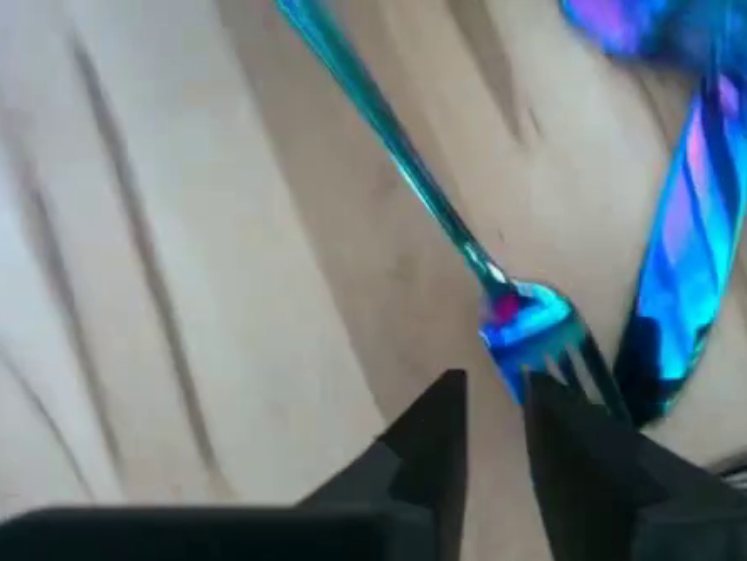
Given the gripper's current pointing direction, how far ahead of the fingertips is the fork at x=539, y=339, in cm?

Estimated 2.7 cm.

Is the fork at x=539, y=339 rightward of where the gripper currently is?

yes

